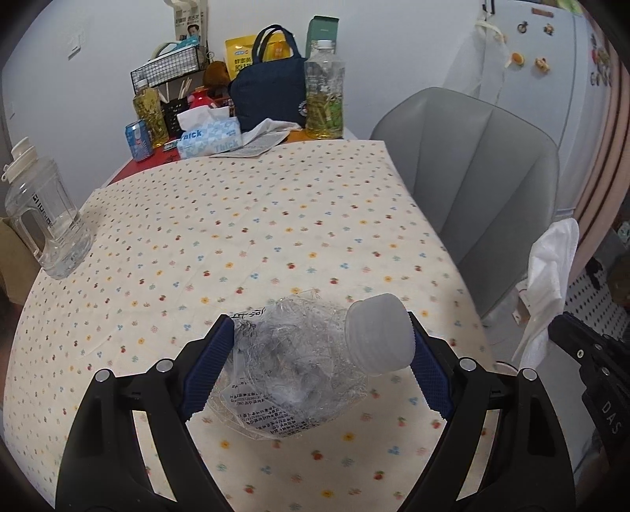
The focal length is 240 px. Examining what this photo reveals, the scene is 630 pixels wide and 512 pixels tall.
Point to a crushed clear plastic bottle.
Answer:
(299,370)

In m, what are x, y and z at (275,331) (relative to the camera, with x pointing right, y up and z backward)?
(-0.018, -0.036, -0.105)

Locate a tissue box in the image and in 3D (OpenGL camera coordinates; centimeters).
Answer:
[208,138], at (-21.8, 23.4, -42.4)

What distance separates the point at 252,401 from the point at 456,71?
1203mm

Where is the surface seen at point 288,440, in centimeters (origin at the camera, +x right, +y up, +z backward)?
(-1.8, -13.1, -13.0)

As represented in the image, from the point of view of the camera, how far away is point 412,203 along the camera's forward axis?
325 millimetres

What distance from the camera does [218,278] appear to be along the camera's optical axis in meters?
0.232

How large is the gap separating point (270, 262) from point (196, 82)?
0.749 m

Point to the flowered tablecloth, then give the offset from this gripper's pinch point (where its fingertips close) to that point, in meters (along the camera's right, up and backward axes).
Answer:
(236, 220), offset (-0.100, 0.075, -0.166)

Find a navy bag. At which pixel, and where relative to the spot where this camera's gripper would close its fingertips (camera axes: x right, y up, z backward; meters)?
(267, 94), offset (-0.110, 0.407, -0.346)

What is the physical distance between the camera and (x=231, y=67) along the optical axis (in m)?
0.534

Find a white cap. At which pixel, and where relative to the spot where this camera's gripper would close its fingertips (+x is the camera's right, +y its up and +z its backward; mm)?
(380, 335), offset (23, 6, 51)

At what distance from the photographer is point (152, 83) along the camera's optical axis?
0.509 metres

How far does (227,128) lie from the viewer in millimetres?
431

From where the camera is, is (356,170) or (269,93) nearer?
(356,170)

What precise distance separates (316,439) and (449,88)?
1.188 meters

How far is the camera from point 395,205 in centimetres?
31.6

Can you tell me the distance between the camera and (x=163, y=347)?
17.5cm

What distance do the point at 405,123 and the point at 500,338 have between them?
41.61 inches

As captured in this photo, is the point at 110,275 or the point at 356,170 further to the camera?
the point at 356,170

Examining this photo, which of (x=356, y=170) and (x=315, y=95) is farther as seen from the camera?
(x=315, y=95)

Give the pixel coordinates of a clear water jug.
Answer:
[43,212]

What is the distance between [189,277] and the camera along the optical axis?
0.762ft
